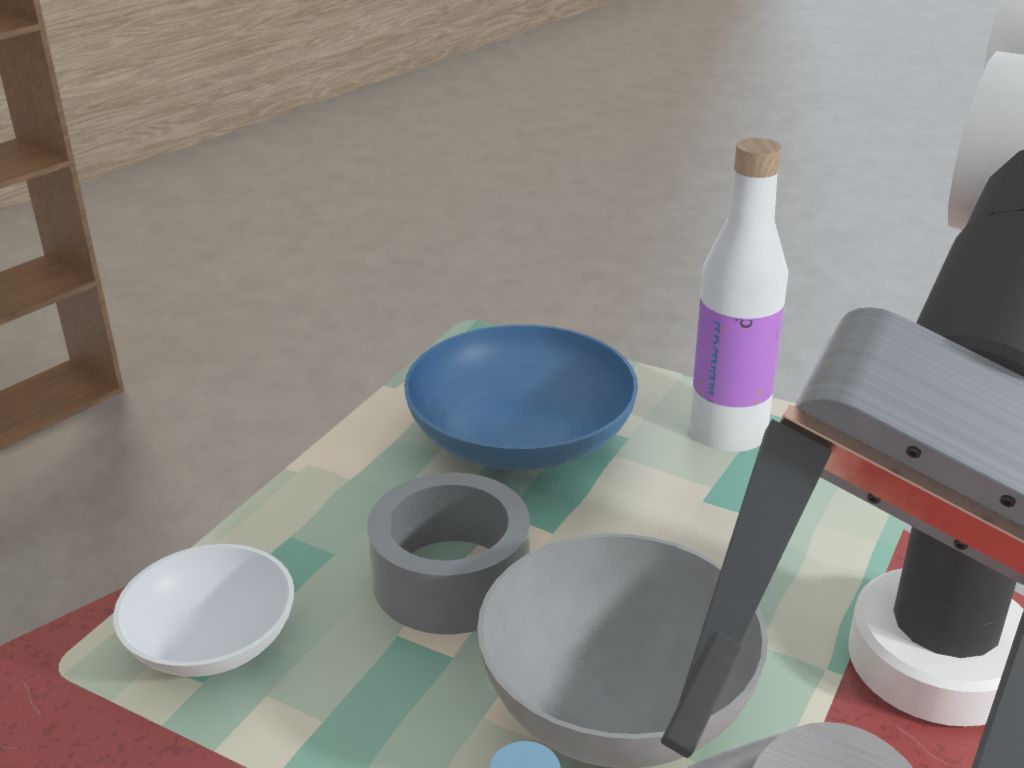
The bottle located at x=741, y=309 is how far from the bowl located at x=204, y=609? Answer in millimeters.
413 millimetres or so.

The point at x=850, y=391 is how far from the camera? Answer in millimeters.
401 millimetres or so.

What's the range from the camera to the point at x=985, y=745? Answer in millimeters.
Roughly 363 millimetres.

